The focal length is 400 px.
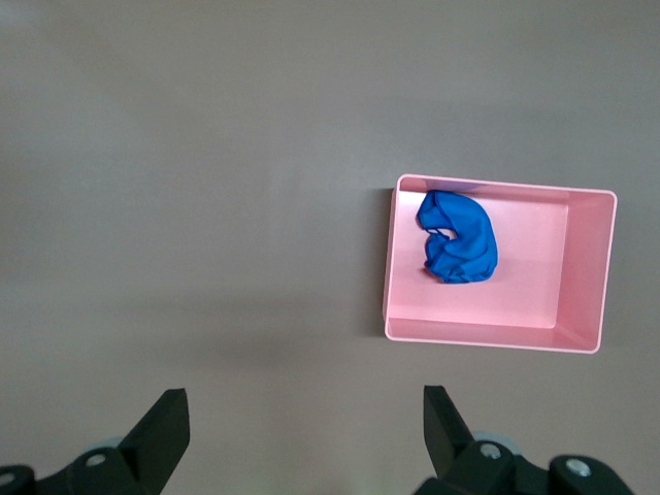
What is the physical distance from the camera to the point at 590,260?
2.029 ft

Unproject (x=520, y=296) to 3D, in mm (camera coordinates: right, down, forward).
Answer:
(325, 82, 688)

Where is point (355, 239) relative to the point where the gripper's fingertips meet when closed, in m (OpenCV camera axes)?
(0.050, -0.076, 0.519)

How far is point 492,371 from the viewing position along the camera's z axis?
0.70 metres

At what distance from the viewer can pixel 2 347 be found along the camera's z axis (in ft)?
2.28

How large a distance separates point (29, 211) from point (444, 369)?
0.77 m

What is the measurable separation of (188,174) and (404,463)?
635mm

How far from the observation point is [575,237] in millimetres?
657

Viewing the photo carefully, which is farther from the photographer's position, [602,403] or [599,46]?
[602,403]

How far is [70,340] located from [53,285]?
10.2 cm

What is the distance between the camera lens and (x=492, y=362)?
69.8 cm

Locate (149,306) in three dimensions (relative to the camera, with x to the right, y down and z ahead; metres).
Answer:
(-0.319, 0.100, 0.690)

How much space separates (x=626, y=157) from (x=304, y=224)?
56.1cm

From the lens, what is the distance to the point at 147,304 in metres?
0.69

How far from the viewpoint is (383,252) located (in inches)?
26.99

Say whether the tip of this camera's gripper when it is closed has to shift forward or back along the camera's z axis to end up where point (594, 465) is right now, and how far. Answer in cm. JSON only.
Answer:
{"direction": "back", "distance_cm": 6.9}

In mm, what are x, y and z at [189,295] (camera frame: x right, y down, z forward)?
(-248, 80, 689)

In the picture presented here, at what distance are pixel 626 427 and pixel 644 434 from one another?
0.03 metres

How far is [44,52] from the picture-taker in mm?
660

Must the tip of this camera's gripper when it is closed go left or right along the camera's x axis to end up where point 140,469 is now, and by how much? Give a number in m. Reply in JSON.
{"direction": "left", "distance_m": 0.045}

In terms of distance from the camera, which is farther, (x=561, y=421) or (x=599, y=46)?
(x=561, y=421)

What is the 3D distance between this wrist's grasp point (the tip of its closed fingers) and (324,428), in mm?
601

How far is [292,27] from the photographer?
2.159 ft

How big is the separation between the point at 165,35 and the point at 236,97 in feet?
0.51
